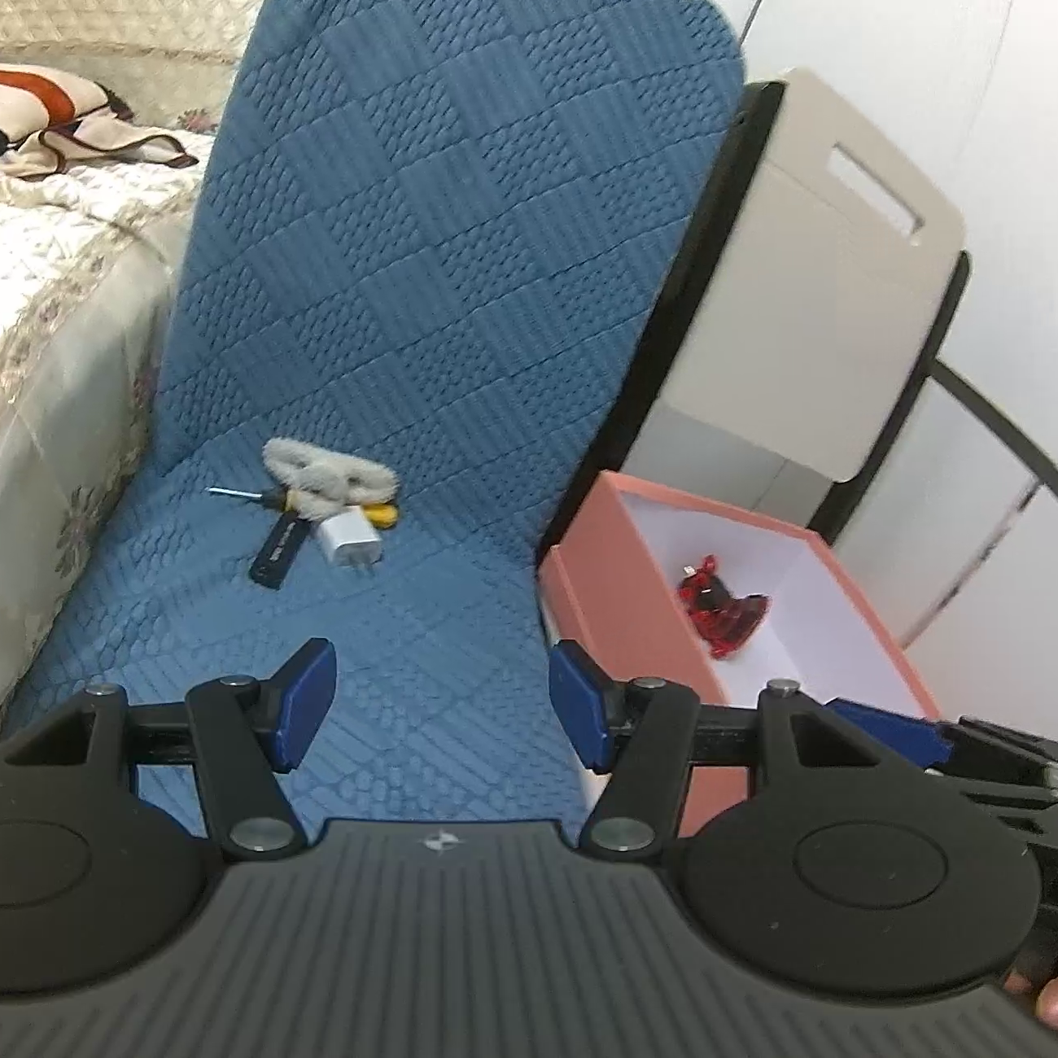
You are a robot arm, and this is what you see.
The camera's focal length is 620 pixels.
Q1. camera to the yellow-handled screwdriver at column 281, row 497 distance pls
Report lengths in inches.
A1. 19.7 in from the camera.

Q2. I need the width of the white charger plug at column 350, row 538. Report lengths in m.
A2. It's about 0.046 m across.

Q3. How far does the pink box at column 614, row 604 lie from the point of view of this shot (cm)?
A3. Maybe 45.1 cm.

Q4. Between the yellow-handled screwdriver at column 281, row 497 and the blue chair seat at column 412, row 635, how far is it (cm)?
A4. About 16.2 cm apart.

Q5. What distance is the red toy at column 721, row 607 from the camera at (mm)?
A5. Approximately 544 mm.

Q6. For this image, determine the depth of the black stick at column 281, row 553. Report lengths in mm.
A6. Around 461 mm.

